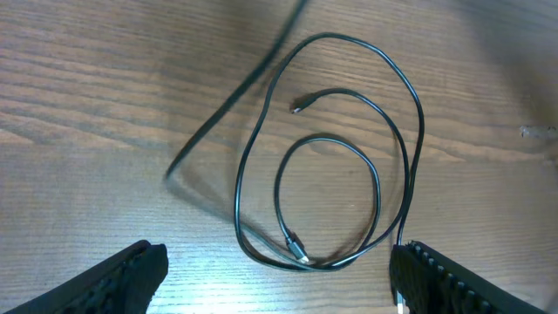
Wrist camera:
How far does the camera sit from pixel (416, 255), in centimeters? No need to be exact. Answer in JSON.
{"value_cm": 8}
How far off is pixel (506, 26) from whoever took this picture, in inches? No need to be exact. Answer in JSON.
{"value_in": 15}
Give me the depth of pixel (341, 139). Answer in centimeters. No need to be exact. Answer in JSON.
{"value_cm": 31}
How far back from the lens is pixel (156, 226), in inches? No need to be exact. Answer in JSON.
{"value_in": 10}
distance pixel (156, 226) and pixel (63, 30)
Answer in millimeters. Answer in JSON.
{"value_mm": 184}
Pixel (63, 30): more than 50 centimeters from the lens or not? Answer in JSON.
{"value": false}
